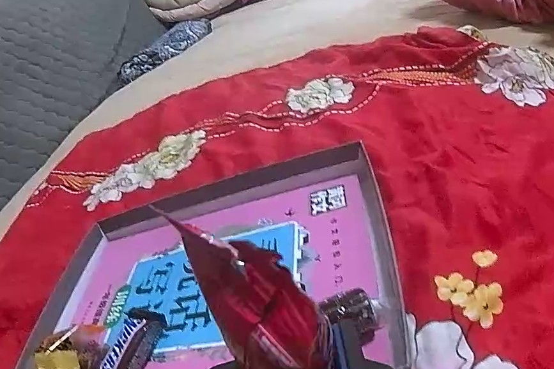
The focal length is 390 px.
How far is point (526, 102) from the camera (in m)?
0.366
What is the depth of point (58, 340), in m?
0.246
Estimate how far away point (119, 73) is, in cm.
120.4
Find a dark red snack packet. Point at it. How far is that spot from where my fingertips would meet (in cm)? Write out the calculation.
Where the fingertips would meet: at (305, 338), depth ≈ 12.9 cm
Dark red snack packet: at (276, 332), depth ≈ 7.7 cm
Ahead = object depth - fingertip depth = 7.7 - 12.9 = -5.2 cm
Right of the fingertips ≈ -0.6 cm
Down from the fingertips ≈ -1.6 cm
Distance = √(ahead² + right² + down²) = √((-5.2)² + (-0.6)² + (-1.6)²) = 5.5 cm
